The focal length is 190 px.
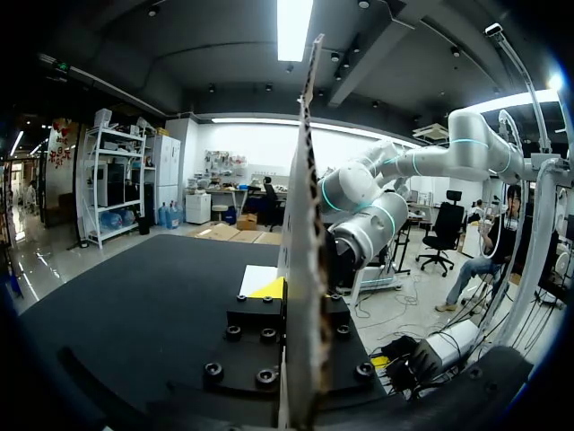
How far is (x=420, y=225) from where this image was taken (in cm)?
472.3

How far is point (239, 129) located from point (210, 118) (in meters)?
0.92

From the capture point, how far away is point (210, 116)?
4.33 m

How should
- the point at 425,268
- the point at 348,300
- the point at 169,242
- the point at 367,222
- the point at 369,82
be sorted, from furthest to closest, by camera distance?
1. the point at 369,82
2. the point at 425,268
3. the point at 348,300
4. the point at 169,242
5. the point at 367,222

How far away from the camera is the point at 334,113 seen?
429.1 cm

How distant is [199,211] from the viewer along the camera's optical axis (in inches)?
143.32

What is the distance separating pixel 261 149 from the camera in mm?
4804

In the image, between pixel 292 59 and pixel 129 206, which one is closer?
pixel 292 59

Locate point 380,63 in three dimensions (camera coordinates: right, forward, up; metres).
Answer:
(1.699, 2.402, 2.725)

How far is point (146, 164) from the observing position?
3030 millimetres

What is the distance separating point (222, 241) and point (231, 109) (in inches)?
180.81

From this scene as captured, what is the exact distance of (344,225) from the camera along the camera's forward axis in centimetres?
33.6

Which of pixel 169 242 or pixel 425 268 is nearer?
pixel 169 242

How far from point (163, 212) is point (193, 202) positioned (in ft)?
2.25

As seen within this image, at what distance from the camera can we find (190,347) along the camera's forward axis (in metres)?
0.20

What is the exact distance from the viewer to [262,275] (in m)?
0.48

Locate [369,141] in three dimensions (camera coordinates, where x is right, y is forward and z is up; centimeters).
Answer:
(232.7, 490.4, 201.0)

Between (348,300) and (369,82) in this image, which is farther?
(369,82)

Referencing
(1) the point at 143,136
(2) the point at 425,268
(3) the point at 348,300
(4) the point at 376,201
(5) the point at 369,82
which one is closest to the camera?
(4) the point at 376,201

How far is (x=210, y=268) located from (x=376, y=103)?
17.484 ft

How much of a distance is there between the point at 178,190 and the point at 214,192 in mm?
976

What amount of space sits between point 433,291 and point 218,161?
5.29m

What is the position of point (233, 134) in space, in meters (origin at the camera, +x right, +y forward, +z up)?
(-1.503, 4.725, 2.081)
